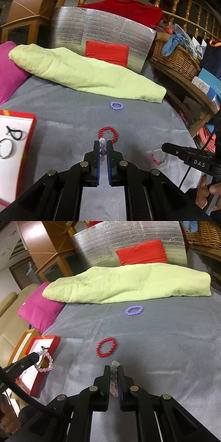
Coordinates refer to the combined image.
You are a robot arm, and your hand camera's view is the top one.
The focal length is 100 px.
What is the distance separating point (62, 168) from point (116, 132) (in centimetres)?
19.4

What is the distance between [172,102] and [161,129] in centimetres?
71.7

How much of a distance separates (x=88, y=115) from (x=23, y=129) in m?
0.22

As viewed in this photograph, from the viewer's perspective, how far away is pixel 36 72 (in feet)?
1.15

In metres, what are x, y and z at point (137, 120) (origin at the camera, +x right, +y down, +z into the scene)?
(0.109, 0.040, 0.415)

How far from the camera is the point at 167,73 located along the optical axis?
0.76m

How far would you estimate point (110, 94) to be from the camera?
0.50 meters

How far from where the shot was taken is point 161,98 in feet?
1.99

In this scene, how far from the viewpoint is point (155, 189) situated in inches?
1.92

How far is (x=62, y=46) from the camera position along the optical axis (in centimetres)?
80.0

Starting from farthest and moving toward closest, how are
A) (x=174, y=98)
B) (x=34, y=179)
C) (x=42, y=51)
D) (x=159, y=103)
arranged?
(x=174, y=98) → (x=159, y=103) → (x=42, y=51) → (x=34, y=179)

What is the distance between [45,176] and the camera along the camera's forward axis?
0.05 m

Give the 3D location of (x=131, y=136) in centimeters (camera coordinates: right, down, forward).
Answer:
(7.1, 8.4, 33.7)

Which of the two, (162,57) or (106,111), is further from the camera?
(162,57)

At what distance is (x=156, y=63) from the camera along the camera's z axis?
0.85 m

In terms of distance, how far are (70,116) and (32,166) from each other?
0.650 ft

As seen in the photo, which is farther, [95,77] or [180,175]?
[95,77]
